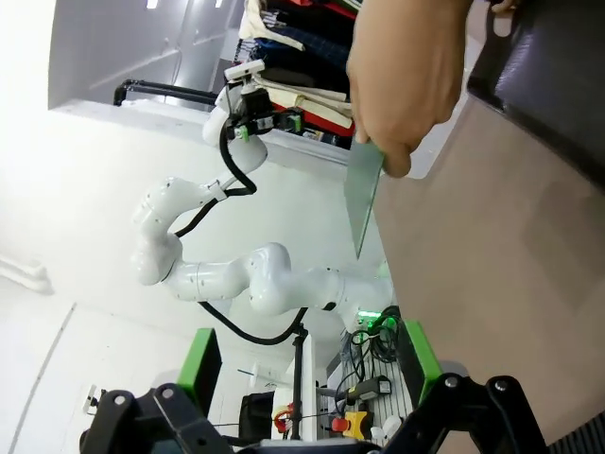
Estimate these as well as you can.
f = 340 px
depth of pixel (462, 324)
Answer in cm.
Pixel (462, 324) is at a depth of 42.8 centimeters.
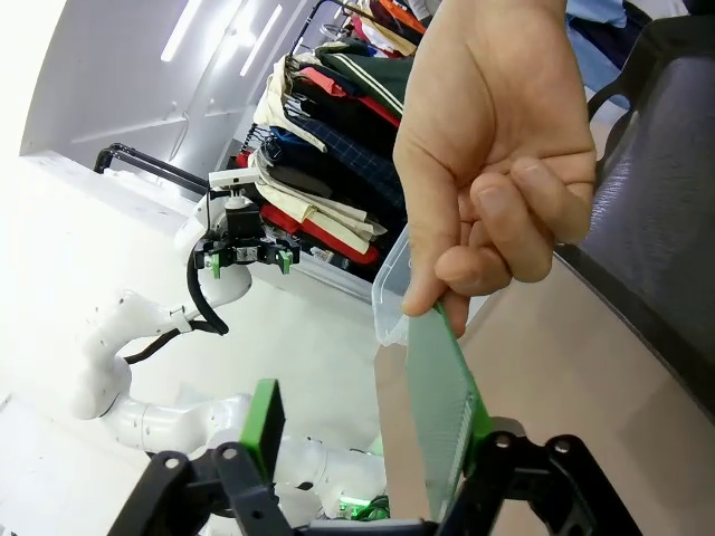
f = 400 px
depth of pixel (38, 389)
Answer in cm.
Pixel (38, 389) is at a depth of 209.7 centimeters.
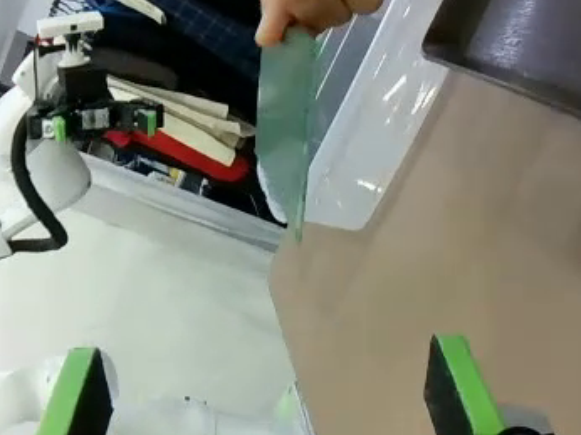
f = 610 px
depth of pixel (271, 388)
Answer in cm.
Pixel (271, 388) is at a depth of 212.8 centimeters.
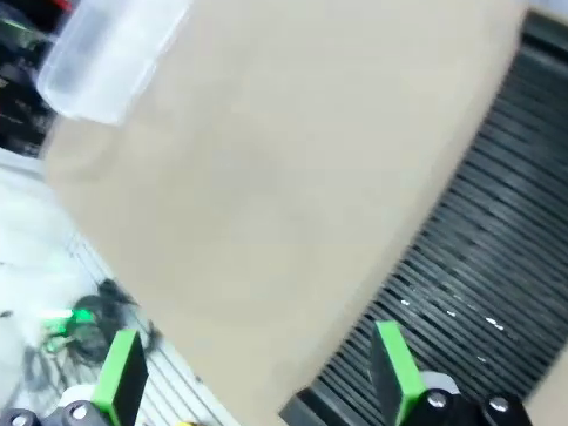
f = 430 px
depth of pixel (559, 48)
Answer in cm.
Pixel (559, 48) is at a depth of 32.8 centimeters.
